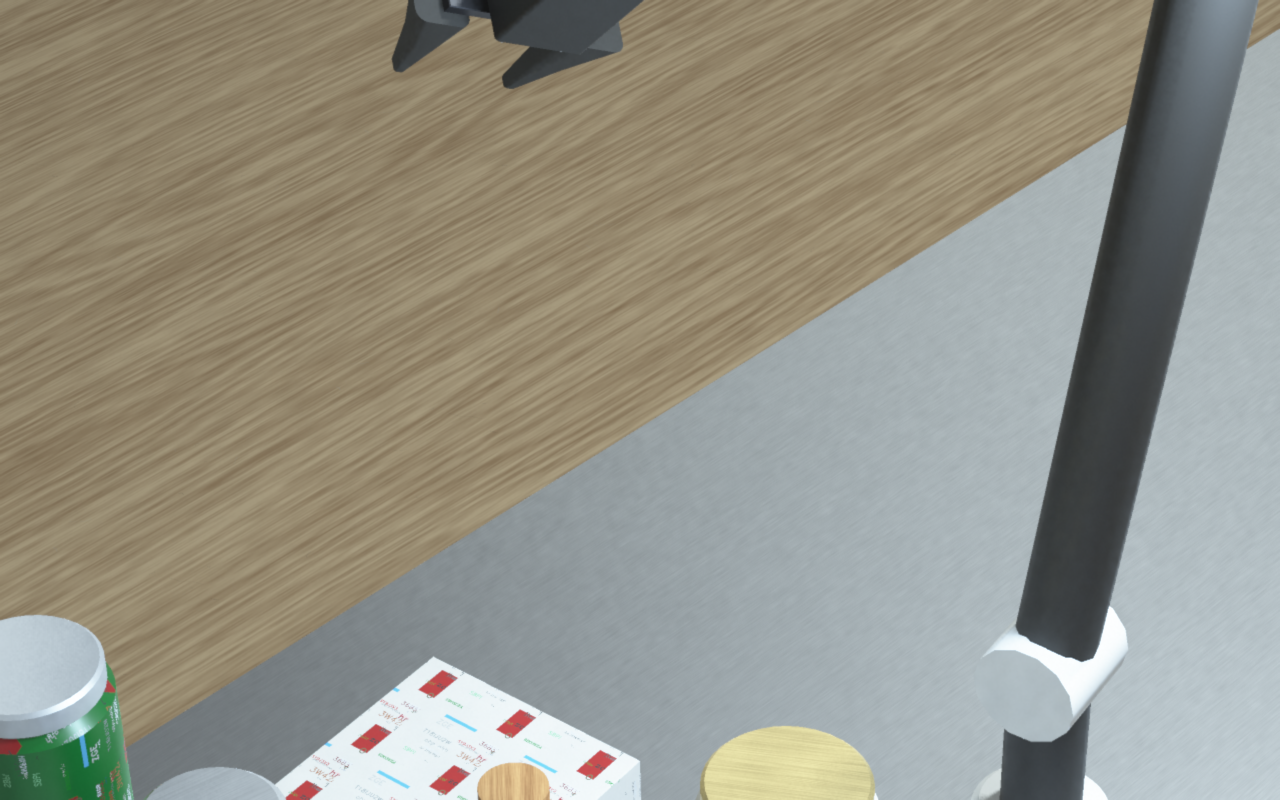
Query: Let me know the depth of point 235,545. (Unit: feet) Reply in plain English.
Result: About 10.5 ft.
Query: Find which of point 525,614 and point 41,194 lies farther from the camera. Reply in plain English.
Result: Looks like point 41,194.
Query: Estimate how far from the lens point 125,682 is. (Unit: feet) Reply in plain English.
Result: I'd estimate 9.9 ft.
